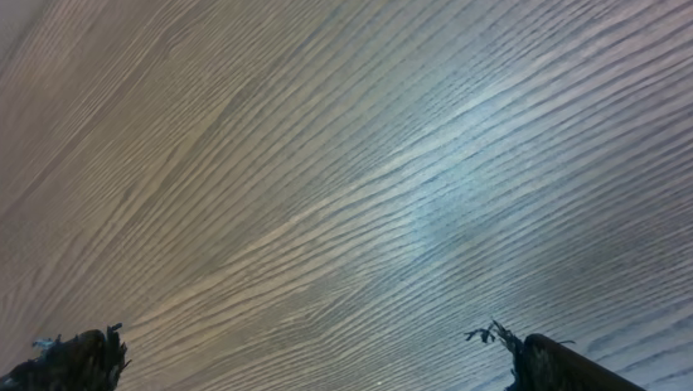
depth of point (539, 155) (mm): 263
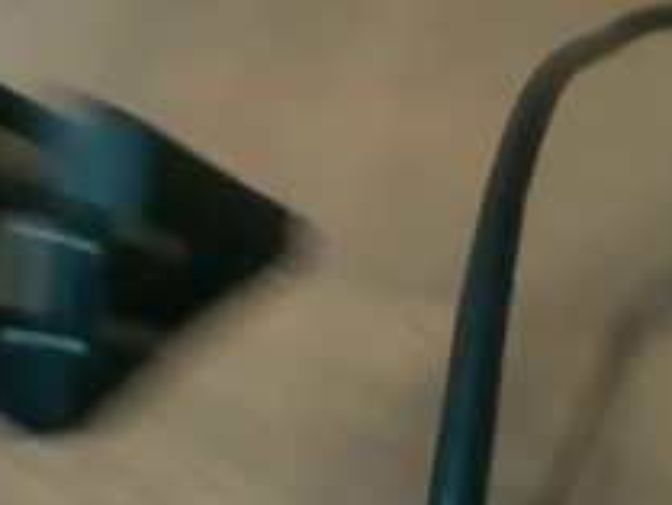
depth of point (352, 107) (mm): 637
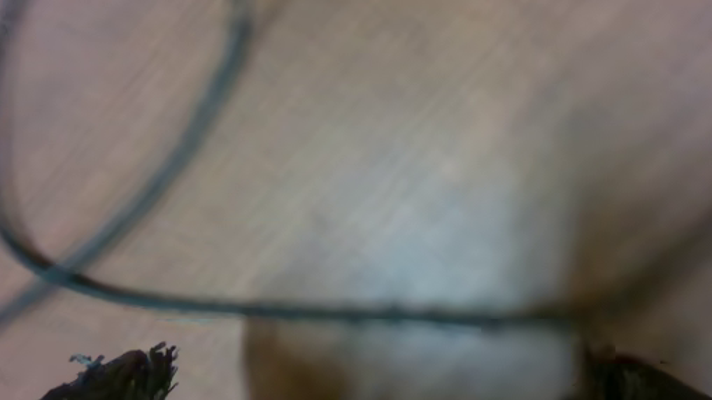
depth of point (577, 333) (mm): 95
